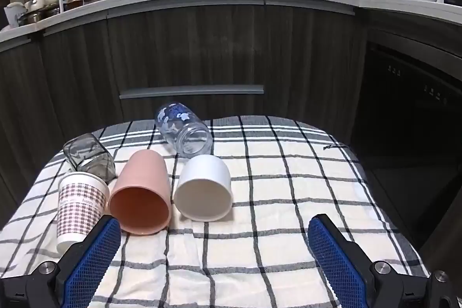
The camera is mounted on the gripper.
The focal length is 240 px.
**Question:** Someone faces the lens and wants the paper cup at pixel (83, 194). Starting from the white cup at pixel (202, 197), which way should they reach, their right or left?
**Answer:** Right

**Question:** If this photo were turned upside down, would the white cup at pixel (202, 197) show up to the left or right of the paper cup at pixel (83, 194)?
**Answer:** Left

